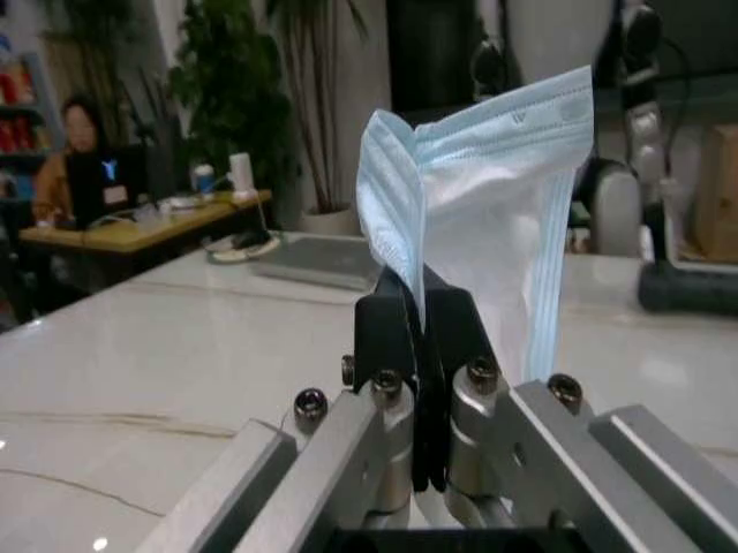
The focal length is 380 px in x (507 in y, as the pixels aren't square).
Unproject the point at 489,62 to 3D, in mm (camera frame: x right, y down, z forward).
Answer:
(277, -362, 844)

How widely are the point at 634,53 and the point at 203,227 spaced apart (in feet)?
5.146

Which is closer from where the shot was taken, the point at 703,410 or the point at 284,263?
the point at 703,410

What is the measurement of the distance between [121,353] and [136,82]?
332.8 cm

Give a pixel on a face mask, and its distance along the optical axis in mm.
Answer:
(484, 218), 145 mm

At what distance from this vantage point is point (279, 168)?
2.990 meters

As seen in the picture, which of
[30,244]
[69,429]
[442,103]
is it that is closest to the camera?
[69,429]

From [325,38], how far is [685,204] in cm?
220.7

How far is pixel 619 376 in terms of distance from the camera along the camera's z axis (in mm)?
369

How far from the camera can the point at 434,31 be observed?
216.9 cm

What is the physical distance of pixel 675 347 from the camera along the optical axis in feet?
1.299

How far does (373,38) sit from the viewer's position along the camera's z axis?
2.503 meters

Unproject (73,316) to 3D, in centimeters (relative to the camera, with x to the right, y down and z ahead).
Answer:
(-55.3, 5.7, 69.5)

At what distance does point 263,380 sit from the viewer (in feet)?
1.436

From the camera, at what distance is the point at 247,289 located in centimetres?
69.4

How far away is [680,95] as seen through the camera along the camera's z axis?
5.379 feet

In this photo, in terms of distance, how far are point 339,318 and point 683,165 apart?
197.1 centimetres

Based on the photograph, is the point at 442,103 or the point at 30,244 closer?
the point at 30,244
